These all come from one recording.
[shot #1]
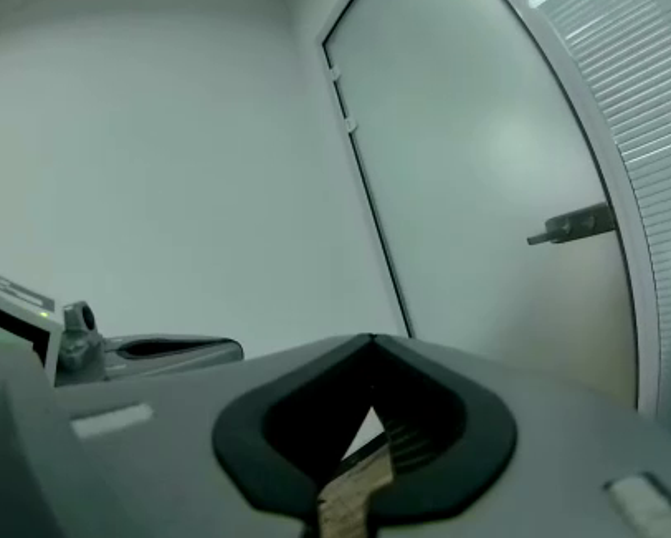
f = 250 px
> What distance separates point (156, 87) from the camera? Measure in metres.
1.005
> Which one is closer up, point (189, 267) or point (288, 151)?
point (189, 267)
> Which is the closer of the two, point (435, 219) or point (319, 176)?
point (435, 219)
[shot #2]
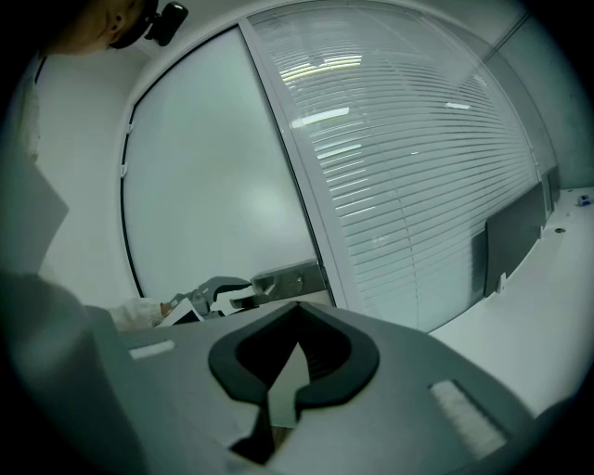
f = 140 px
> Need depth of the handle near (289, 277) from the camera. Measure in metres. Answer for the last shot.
0.301
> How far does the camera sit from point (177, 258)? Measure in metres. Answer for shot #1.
1.039
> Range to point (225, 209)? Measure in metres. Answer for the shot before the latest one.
1.124
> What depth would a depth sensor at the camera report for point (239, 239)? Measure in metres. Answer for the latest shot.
0.332
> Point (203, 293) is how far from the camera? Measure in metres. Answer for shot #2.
0.202
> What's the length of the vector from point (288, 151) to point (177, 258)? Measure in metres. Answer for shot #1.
0.767
